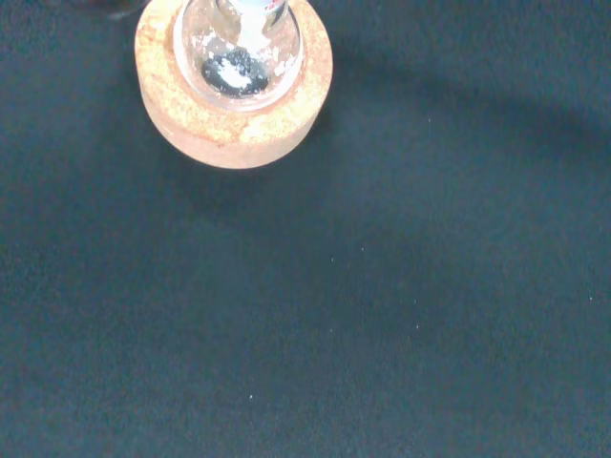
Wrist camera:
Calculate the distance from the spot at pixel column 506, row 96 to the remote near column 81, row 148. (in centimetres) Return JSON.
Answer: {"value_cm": null}
Could you estimate how far the small round-bottom flask is from the camera, in centimetres? Return JSON.
Answer: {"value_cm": 21.5}
